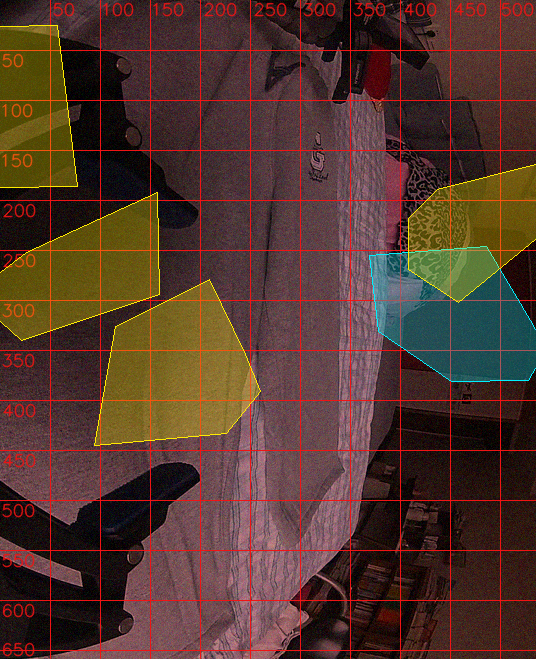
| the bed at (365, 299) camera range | 0.59 m |
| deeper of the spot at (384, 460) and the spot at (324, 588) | the spot at (384, 460) |
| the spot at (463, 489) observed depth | 2.80 m |
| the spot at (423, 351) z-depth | 3.10 m |
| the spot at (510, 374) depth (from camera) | 2.50 m |
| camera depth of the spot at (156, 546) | 0.16 m |
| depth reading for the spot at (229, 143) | 0.22 m |
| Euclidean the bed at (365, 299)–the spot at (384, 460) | 3.99 m |
